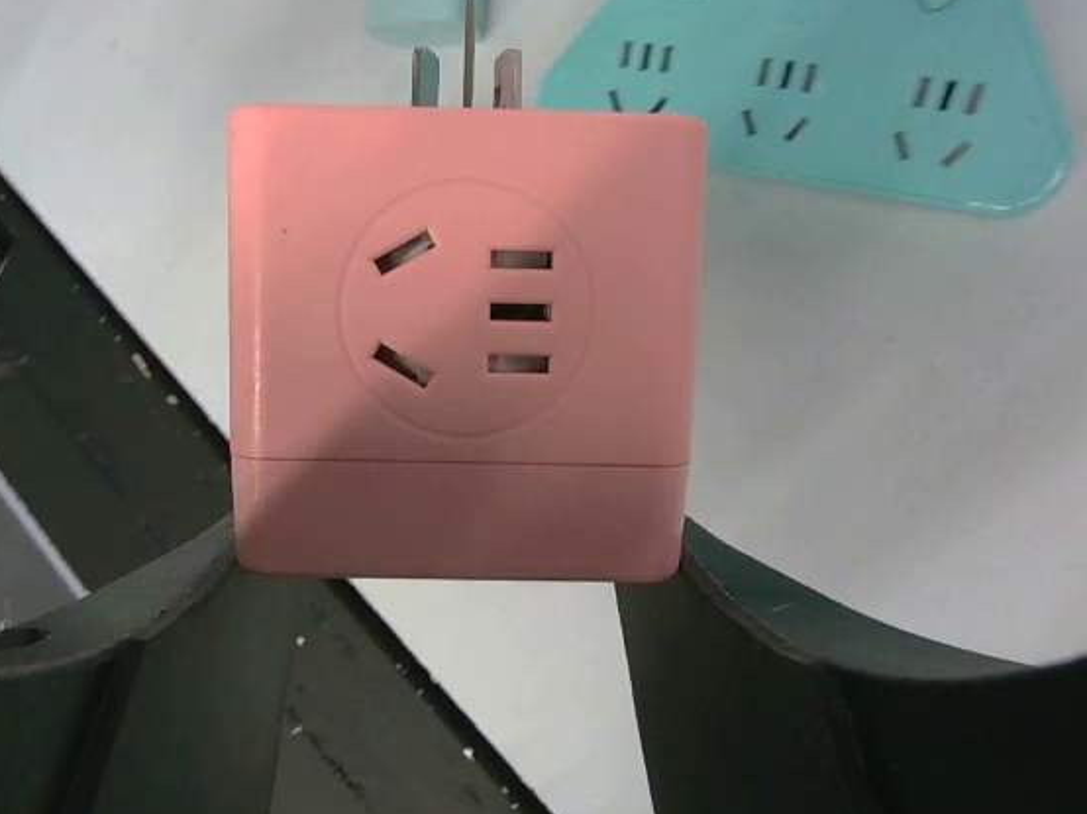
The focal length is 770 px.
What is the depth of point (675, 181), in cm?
9.2
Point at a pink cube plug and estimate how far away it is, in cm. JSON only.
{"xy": [467, 340], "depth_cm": 9.4}
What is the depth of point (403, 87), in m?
0.304
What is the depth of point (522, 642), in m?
0.308
